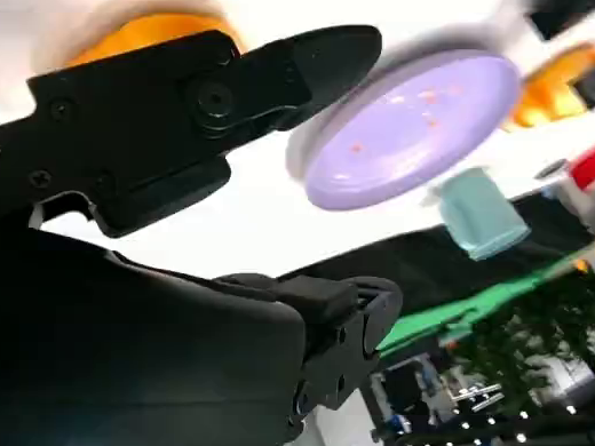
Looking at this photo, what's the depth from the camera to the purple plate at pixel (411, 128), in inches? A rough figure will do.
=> 15 inches
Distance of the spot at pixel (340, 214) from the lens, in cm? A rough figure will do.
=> 51 centimeters
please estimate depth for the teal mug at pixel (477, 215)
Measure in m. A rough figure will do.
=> 0.54 meters
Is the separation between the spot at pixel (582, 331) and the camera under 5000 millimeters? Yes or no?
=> yes
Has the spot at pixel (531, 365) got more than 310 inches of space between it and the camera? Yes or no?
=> no
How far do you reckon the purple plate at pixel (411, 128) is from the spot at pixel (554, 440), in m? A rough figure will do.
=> 4.97 meters
